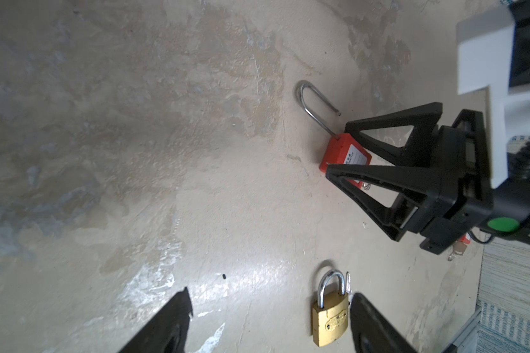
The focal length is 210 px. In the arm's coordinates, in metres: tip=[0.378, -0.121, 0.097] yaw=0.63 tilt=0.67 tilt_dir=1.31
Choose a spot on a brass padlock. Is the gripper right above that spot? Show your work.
Brass padlock: at (330, 308)
Where the gripper would land: (211, 248)
Gap right in the image ≈ 0.120 m
Gap up in the image ≈ -0.079 m
Image right, in the arm's axes = (cos(yaw), sin(yaw)) = (cos(0.63), sin(0.63)) = (0.808, 0.589)
Image up, in the arm's axes = (-sin(yaw), cos(yaw)) = (-0.589, 0.808)
Move = gap right × image right + gap up × image up = 0.120 × (0.808, 0.589) + (-0.079) × (-0.589, 0.808) = (0.143, 0.007) m
New position = tip + move = (0.378, -0.121) + (0.143, 0.007) = (0.521, -0.114) m
Length of the move = √(0.143² + 0.007²) = 0.143 m
Lined up (within 0.02 m)? 0.143 ≥ 0.02, so no
